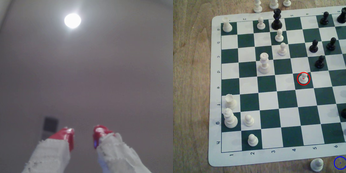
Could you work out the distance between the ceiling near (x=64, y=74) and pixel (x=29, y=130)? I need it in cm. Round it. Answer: 56 centimeters
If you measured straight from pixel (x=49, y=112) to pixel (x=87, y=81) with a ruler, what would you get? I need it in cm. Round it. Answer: 41 centimeters
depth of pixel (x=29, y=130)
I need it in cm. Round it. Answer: 159 centimeters
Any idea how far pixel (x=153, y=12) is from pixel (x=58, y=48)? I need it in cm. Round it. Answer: 99 centimeters
